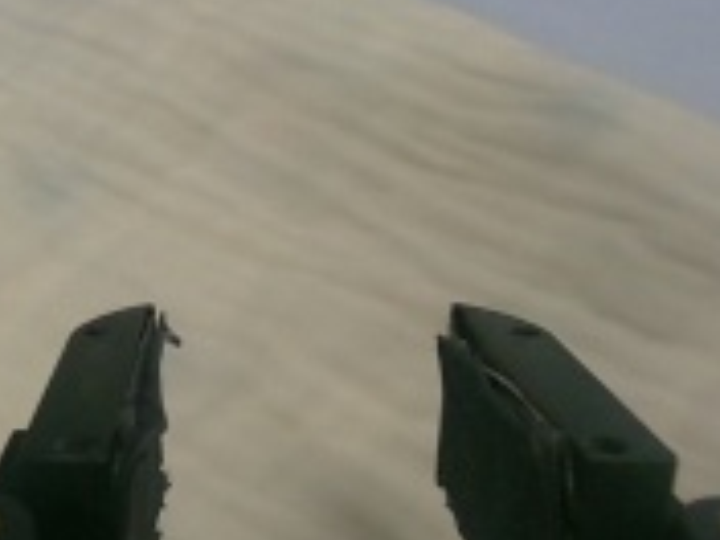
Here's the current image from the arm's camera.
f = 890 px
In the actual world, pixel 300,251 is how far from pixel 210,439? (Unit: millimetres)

approximately 41 millimetres

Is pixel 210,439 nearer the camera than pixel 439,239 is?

yes

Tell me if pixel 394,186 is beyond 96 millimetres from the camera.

yes

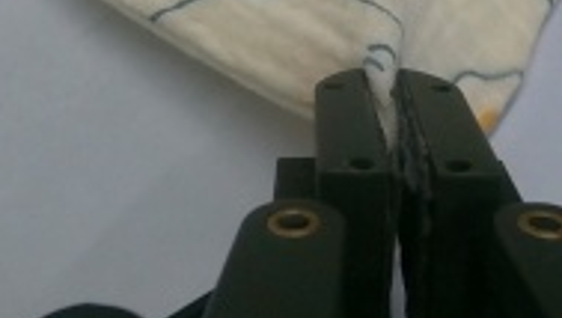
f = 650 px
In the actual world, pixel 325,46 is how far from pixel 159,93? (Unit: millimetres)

approximately 36 millimetres

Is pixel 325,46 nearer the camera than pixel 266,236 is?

no

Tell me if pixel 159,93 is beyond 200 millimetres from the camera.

no

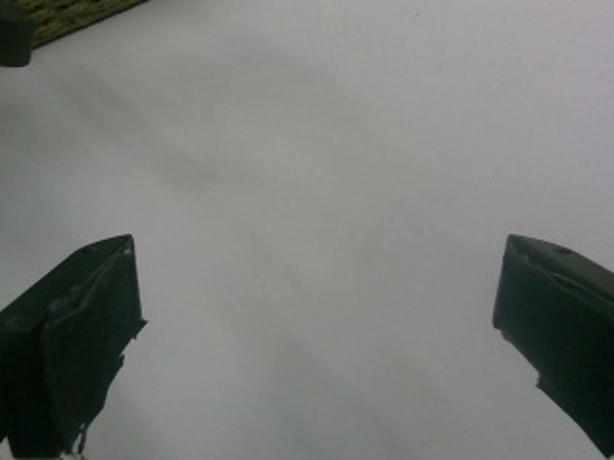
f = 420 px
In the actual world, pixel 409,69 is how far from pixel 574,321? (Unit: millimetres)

approximately 252 millimetres

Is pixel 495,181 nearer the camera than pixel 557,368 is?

no

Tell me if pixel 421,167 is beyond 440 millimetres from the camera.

no

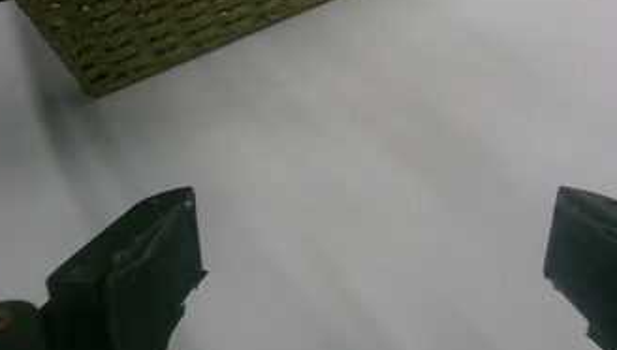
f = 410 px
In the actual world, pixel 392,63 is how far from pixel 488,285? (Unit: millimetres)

approximately 167 millimetres

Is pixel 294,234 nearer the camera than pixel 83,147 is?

yes

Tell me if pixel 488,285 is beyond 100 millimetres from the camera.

yes

